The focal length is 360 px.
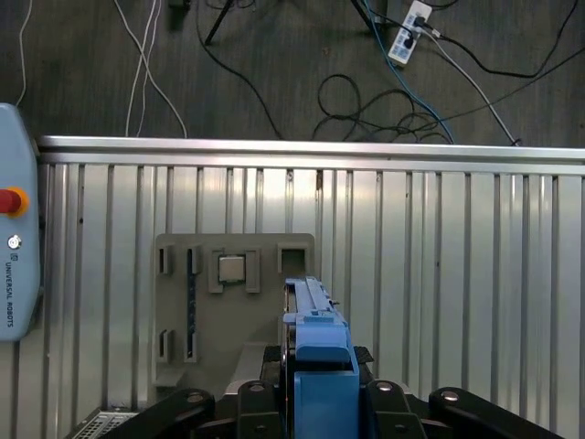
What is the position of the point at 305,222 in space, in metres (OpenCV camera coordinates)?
(0.021, -0.001, 0.485)

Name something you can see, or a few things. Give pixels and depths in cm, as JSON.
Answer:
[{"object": "disk", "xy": [313, 315], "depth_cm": 14.4}, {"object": "power strip", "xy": [404, 34], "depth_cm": 132.2}, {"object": "teach pendant", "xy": [14, 265], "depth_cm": 44.4}, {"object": "square chip", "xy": [230, 267], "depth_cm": 46.5}, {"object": "grey fixture", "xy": [206, 315], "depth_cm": 47.2}]

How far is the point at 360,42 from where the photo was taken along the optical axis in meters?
1.342

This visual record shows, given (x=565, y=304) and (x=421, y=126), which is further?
(x=421, y=126)

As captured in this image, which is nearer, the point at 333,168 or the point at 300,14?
the point at 333,168

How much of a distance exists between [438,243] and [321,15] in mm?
1174

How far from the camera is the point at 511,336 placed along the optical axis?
0.483m

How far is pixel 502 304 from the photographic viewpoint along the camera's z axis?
48.4 centimetres

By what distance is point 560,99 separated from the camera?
1358mm

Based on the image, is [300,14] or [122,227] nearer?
[122,227]

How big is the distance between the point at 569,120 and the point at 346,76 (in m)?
0.857

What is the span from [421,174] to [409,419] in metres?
0.433

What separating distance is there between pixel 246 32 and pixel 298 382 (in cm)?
144.9

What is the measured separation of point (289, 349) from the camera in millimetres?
132

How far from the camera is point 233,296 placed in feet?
1.549

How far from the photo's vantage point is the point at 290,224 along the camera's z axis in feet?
1.600

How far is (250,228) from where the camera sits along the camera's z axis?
0.484 meters

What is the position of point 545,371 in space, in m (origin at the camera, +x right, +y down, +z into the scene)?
(0.343, 0.199, 0.482)
